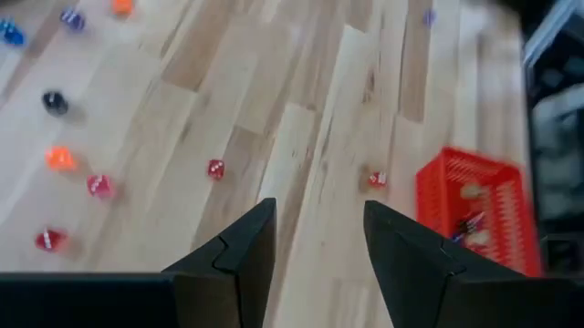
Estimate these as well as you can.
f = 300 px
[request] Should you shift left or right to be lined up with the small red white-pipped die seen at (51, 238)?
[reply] left
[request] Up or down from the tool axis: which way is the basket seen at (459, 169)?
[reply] down
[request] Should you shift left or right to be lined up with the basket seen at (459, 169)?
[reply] right
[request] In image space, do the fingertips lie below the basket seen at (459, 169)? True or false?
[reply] True
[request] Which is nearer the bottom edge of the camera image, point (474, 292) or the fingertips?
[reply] Point (474, 292)
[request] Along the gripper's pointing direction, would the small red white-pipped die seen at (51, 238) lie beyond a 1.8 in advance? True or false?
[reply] True
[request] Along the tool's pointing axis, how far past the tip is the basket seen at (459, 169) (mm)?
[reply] 218
